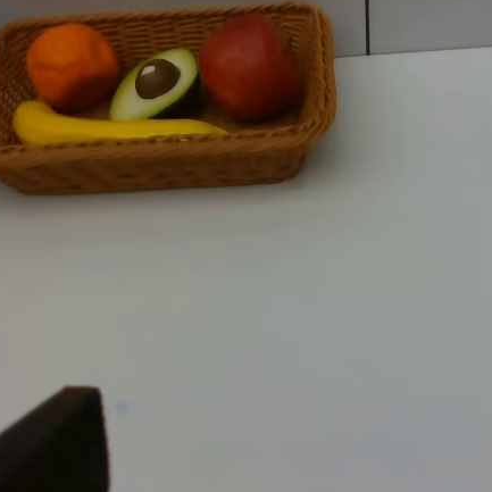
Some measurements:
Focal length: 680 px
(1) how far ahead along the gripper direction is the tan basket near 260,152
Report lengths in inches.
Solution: Approximately 14.8 inches.
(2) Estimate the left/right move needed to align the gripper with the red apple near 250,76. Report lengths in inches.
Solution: Left: 2.7 inches.
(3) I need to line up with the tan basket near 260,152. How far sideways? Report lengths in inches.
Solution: Left: 2.2 inches.
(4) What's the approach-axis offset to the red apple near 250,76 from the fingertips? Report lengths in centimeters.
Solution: Approximately 44.4 centimeters.
